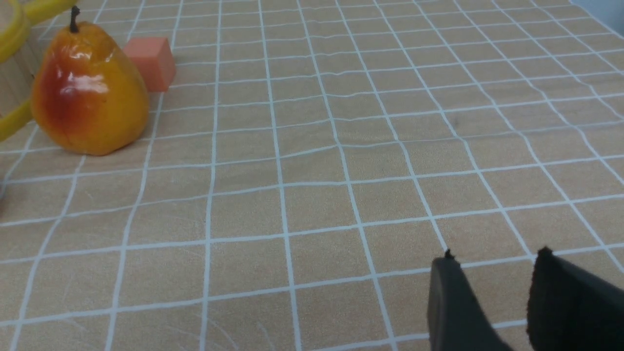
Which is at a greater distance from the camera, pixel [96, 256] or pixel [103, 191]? pixel [103, 191]
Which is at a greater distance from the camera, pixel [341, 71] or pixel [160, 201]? pixel [341, 71]
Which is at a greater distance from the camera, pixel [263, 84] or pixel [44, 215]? pixel [263, 84]
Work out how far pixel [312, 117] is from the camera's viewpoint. 36.8 centimetres
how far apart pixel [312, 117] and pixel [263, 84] 7.0 centimetres
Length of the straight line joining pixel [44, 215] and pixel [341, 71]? 27.0 centimetres
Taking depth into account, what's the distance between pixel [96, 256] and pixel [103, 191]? 5.8 centimetres
